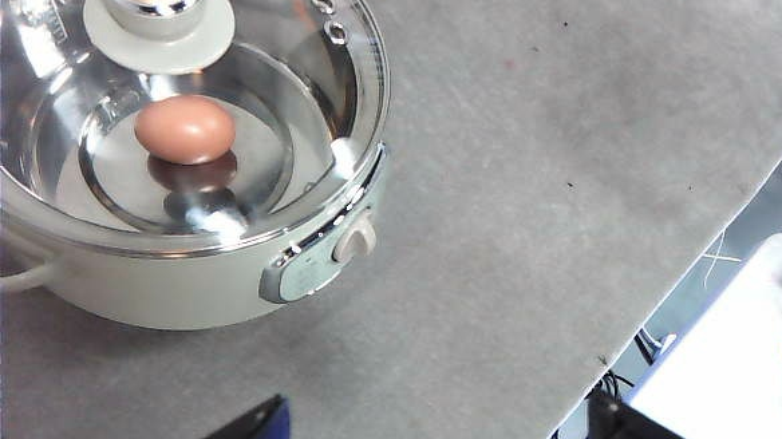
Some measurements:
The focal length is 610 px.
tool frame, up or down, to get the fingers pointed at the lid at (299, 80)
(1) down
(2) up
(2) up

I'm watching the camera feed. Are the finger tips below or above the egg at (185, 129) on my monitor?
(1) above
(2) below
(2) below

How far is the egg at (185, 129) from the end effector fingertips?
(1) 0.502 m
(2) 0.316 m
(2) 0.316 m

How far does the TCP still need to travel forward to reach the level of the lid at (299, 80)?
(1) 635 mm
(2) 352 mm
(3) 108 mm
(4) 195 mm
(2) 352 mm

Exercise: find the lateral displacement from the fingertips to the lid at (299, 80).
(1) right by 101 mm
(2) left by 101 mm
(2) left by 101 mm

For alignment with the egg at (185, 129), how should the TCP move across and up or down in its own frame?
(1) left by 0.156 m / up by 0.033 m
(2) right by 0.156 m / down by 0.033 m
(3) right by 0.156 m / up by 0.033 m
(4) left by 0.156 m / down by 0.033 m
(1) left by 0.156 m / up by 0.033 m

